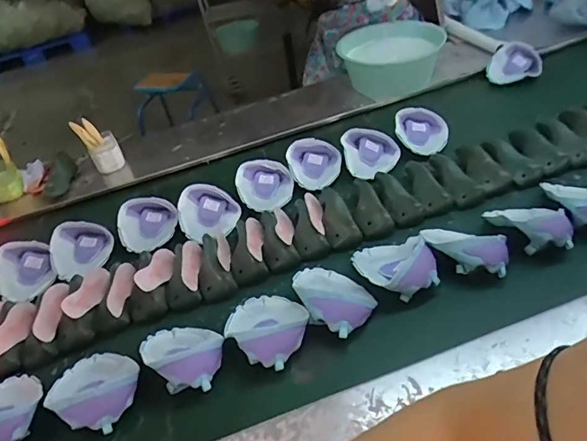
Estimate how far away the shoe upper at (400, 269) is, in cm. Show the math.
Edge pixels: (357, 271), (433, 253)
True size ≈ 14.4 cm
Apparent size = sqrt((433 - 357)^2 + (271 - 253)^2) = 78 px
Focal length ≈ 450 px
Distance from the camera = focal length * true size / apparent size = 450 * 14.4 / 78 = 83.1 cm
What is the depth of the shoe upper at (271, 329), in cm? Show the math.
Edge pixels: (226, 321), (301, 342)
True size ≈ 13.2 cm
Apparent size = sqrt((301 - 226)^2 + (342 - 321)^2) = 78 px
Distance from the camera = focal length * true size / apparent size = 450 * 13.2 / 78 = 76.2 cm
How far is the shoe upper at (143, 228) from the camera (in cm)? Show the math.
Edge pixels: (116, 224), (177, 224)
True size ≈ 14.1 cm
Apparent size = 177 - 116 = 61 px
Distance from the camera = focal length * true size / apparent size = 450 * 14.1 / 61 = 104.0 cm
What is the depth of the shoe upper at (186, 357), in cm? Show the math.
Edge pixels: (139, 353), (222, 353)
True size ≈ 13.8 cm
Apparent size = 222 - 139 = 83 px
Distance from the camera = focal length * true size / apparent size = 450 * 13.8 / 83 = 74.8 cm
